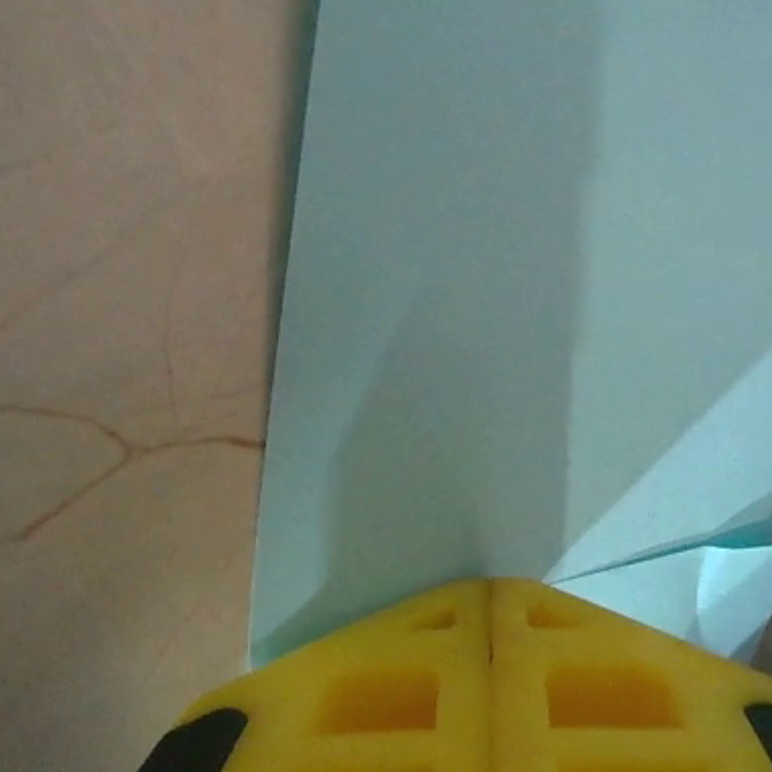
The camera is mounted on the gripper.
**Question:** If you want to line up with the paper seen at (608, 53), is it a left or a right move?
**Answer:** right

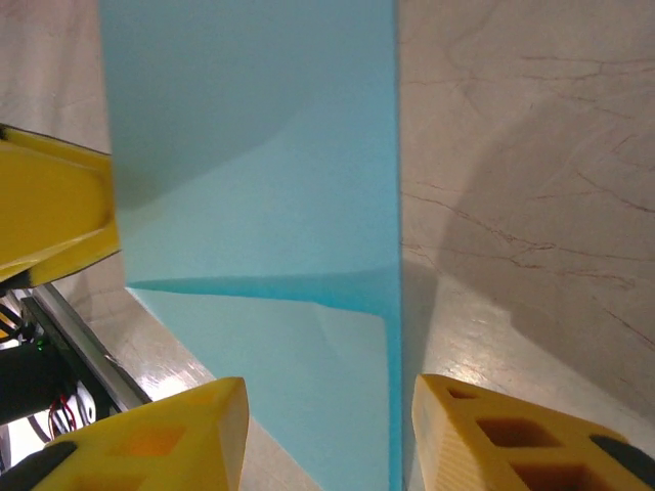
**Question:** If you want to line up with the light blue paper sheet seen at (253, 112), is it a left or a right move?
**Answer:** left

